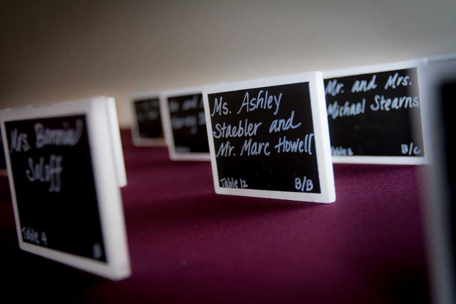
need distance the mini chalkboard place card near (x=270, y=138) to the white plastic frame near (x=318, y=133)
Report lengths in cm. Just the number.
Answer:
4.0
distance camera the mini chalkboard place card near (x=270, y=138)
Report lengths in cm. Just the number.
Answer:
43.2
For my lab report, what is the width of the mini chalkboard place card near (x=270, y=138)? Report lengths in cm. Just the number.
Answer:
10.3
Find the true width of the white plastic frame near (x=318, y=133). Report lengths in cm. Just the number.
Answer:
9.6
